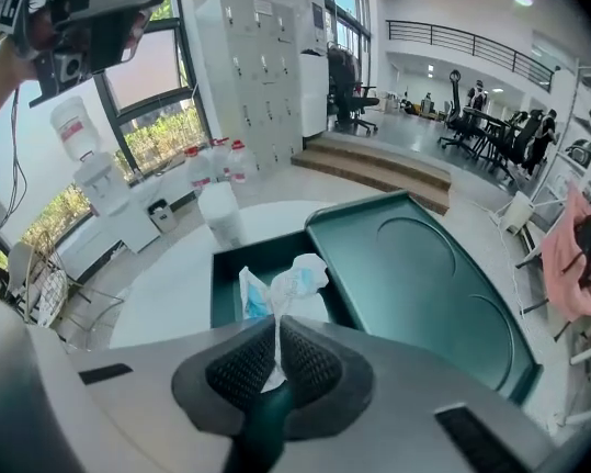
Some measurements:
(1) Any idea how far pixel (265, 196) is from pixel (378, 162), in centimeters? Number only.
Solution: 174.8
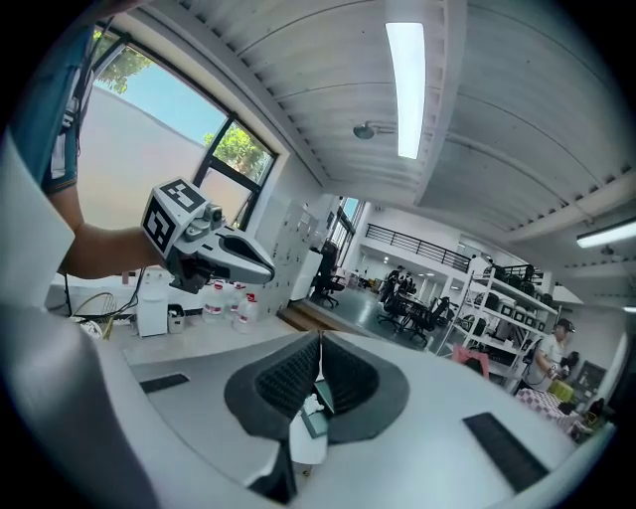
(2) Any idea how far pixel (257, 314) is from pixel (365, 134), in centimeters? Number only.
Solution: 363.4
